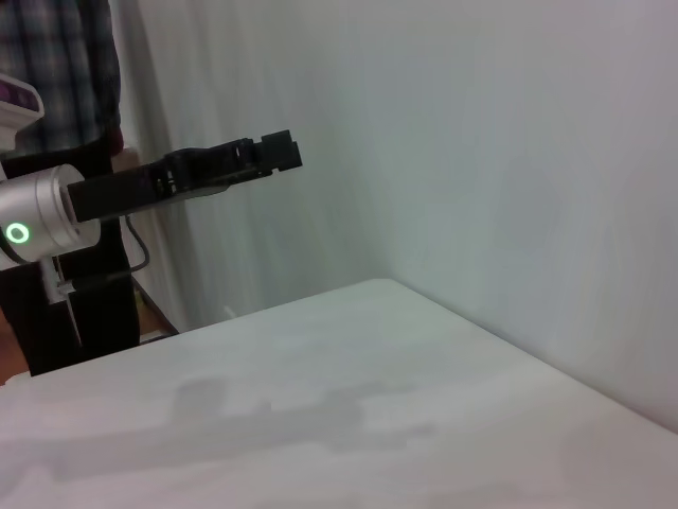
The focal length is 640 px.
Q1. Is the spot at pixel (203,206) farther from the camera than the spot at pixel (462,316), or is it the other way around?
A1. spot at pixel (203,206)

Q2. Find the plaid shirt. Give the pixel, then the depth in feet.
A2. (59,53), 5ft

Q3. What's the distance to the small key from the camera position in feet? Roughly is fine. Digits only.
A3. Can't see any small key

